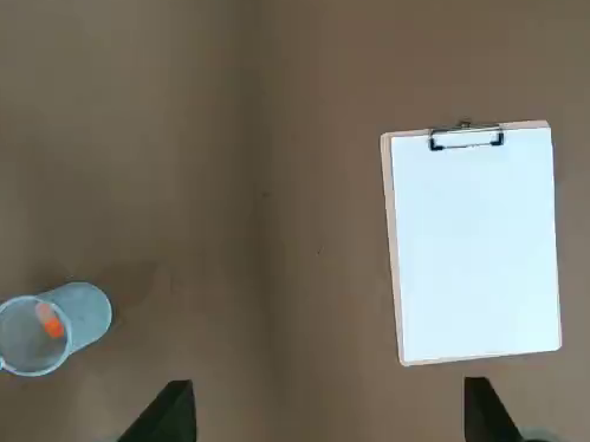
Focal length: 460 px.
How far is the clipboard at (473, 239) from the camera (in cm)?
61.1
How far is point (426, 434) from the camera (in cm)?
61.6
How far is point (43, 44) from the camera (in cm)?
57.4
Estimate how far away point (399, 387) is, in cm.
61.2
